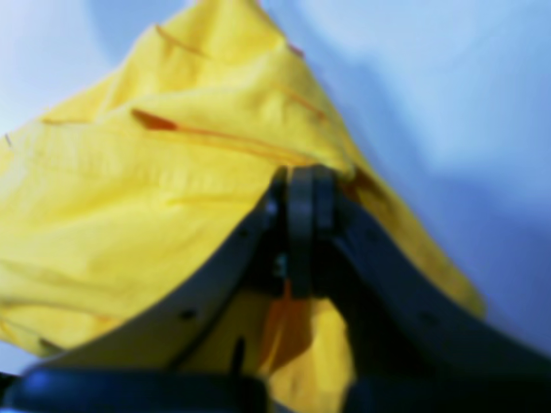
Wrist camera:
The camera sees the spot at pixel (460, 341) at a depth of 2 inches.
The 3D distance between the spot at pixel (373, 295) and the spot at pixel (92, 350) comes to 2 inches.
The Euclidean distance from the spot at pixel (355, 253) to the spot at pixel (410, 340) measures 1 inch.
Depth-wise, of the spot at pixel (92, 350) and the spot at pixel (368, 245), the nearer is the spot at pixel (92, 350).
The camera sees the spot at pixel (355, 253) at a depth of 3 inches.
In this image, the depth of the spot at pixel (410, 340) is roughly 2 inches.
